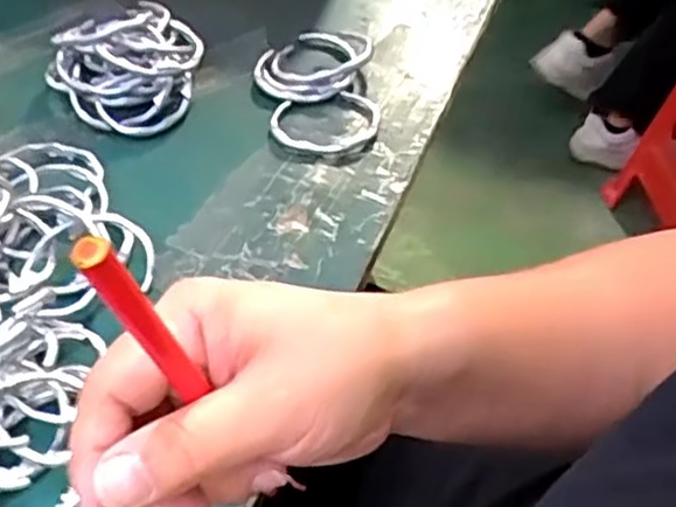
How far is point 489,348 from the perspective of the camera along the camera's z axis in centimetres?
27.5

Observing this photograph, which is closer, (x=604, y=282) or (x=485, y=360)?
(x=485, y=360)

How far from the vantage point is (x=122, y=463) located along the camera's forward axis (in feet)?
0.708

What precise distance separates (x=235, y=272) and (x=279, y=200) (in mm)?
56

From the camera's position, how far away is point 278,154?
1.530 ft

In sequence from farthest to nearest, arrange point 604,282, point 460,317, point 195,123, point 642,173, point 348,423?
1. point 642,173
2. point 195,123
3. point 604,282
4. point 460,317
5. point 348,423

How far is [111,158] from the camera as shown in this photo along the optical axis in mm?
458

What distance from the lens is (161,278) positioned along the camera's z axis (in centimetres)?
40.7

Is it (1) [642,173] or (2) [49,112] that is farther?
(1) [642,173]

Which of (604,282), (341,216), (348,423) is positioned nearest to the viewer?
(348,423)

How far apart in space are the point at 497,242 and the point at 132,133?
1.375m

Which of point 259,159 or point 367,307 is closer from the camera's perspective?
point 367,307

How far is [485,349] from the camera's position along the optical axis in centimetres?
27.3

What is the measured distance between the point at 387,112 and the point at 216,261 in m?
0.155

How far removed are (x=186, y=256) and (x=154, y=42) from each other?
0.503 ft

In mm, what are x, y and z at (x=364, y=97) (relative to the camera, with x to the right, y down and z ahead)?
(17, -100, 505)

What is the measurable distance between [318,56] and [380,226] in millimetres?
153

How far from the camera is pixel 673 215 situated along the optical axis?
1588 mm

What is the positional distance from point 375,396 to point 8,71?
0.372m

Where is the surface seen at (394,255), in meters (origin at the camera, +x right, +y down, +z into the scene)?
(0.100, 0.003, 1.407)

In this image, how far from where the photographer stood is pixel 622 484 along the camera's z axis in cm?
22.5

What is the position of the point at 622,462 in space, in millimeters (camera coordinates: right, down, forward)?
(83, 60, 233)

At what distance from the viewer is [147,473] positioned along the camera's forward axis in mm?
215
